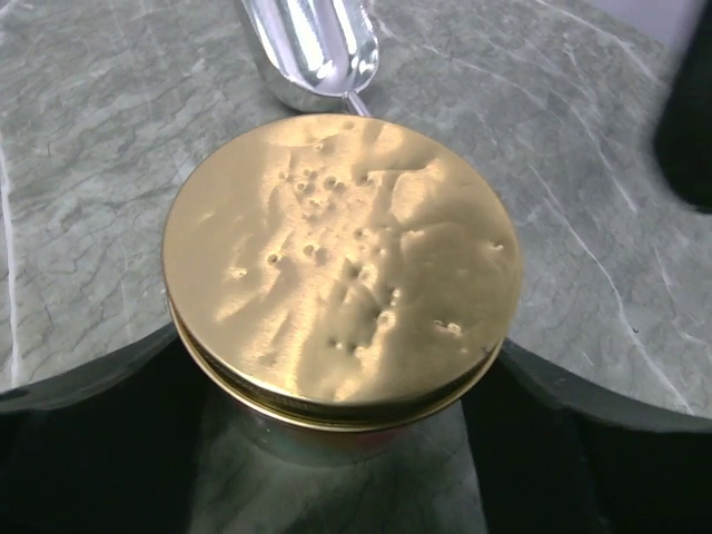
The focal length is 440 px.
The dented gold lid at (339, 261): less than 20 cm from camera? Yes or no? yes
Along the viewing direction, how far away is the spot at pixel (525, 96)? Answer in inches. 10.3 in
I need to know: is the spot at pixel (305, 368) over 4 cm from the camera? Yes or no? yes
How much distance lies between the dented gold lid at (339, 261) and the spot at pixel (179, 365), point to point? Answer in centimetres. 5.5 cm
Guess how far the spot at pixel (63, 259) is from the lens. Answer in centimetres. 16.0 cm
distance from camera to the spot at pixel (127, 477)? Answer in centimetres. 8.9 cm
